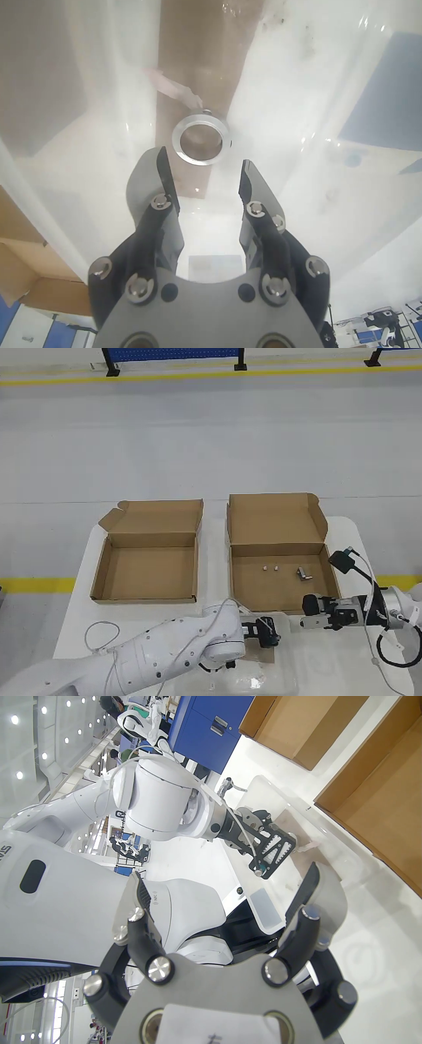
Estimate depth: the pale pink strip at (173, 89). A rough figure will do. 14 centimeters
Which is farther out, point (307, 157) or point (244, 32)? point (307, 157)
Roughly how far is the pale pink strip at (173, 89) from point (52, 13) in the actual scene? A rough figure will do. 9 centimeters
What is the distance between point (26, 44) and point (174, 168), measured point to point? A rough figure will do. 15 centimeters
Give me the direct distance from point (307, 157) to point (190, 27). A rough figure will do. 15 centimeters
